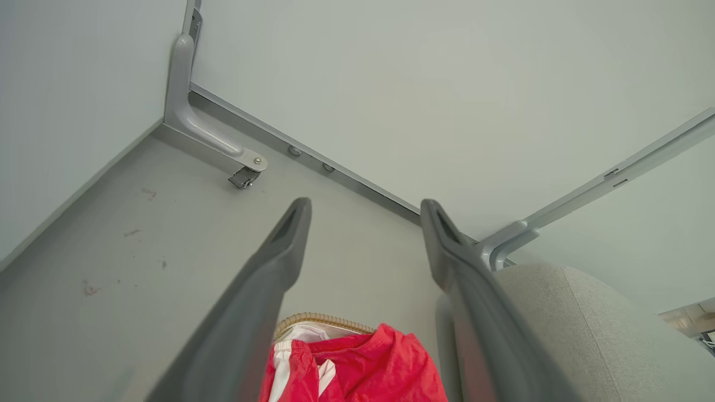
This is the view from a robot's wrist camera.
What's the straight distance from pixel (331, 347) over to the clothing located at (362, 365)?
It comes to 59mm.
What's the straight distance from pixel (497, 173) over to pixel (133, 275)?
It comes to 783mm.
What's the straight distance from pixel (457, 39) over to pixel (317, 294)?
It comes to 562mm.
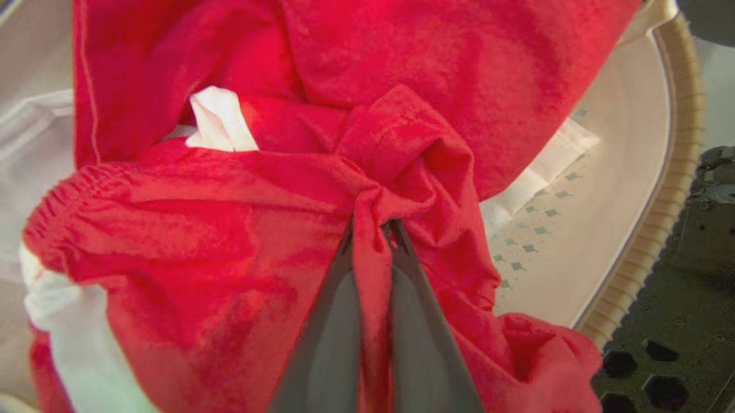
What's the straight distance from pixel (529, 246) over to pixel (624, 174)?
It comes to 63mm.
What's the straight distance from pixel (549, 290) over to pixel (656, 207)?
It comes to 62mm.
What's the straight distance from pixel (657, 159) over to pixel (659, 191)?
It comes to 17mm.
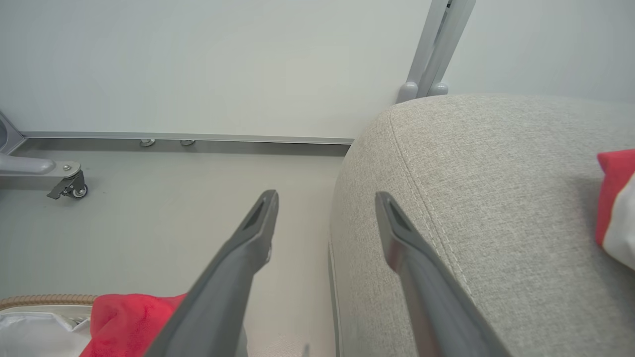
What's the straight distance from the caster located at (75, 188) over to the metal post located at (436, 44)?
It comes to 823mm.
What's the straight distance from pixel (194, 87) over to pixel (368, 55)?
It comes to 367mm.
What's the straight distance from pixel (366, 22) over to pixel (431, 89)?
It comes to 207mm.
